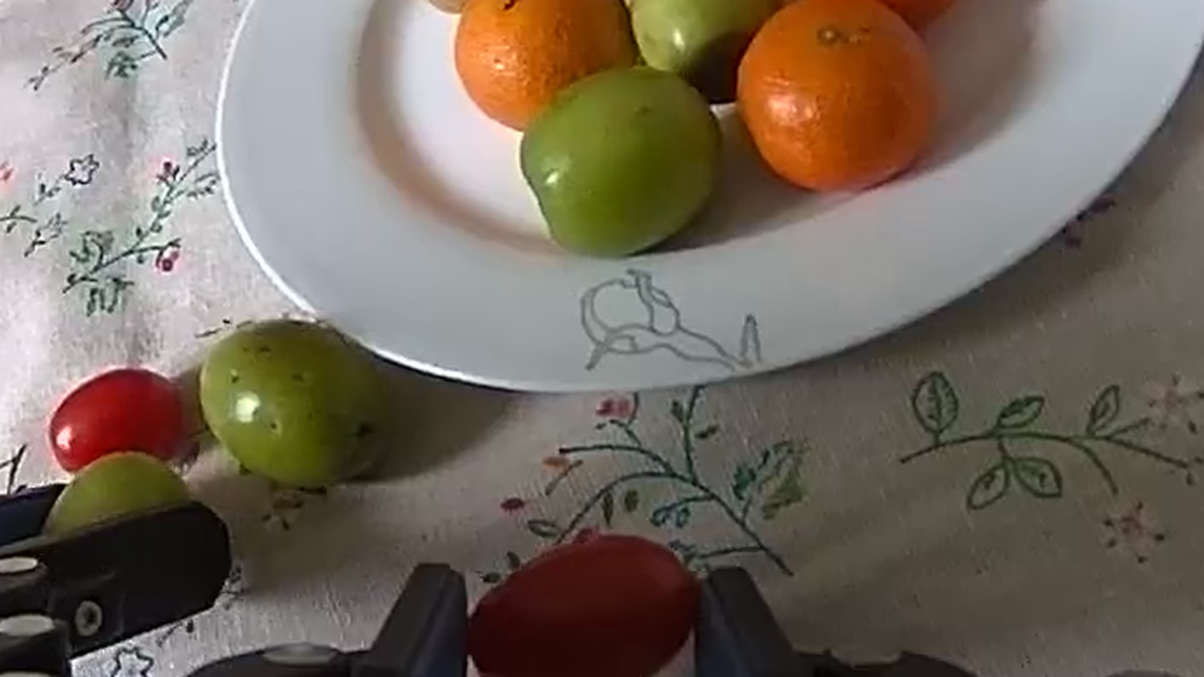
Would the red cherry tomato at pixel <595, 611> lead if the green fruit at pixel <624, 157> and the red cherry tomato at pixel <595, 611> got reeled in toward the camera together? Yes.
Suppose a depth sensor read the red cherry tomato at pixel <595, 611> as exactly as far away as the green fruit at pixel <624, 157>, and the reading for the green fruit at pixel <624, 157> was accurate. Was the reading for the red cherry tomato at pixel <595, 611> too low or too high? Too high.
